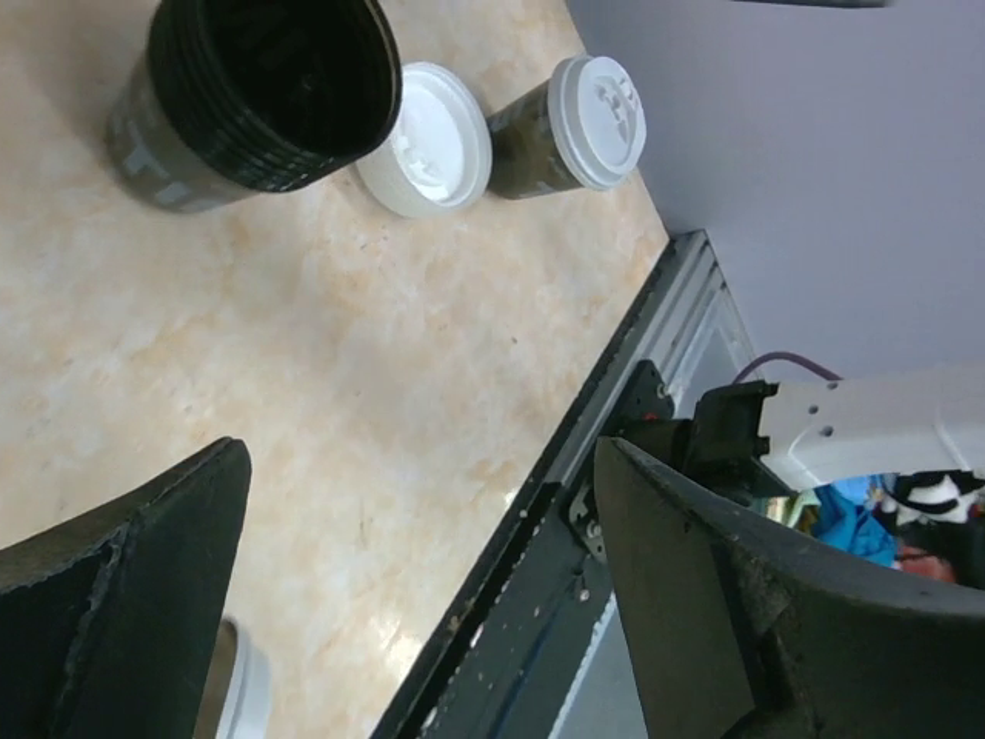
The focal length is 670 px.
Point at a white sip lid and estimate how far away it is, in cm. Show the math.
Location: (596, 111)
Opposite edges: (583, 55), (612, 187)
Apparent size = sqrt((612 - 583)^2 + (187 - 55)^2) = 135 px
True size: about 8.7 cm
Depth = focal length * true size / apparent size = 670 * 8.7 / 135 = 43.2 cm
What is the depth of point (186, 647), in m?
0.112
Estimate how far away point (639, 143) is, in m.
0.465
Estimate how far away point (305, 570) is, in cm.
37.8
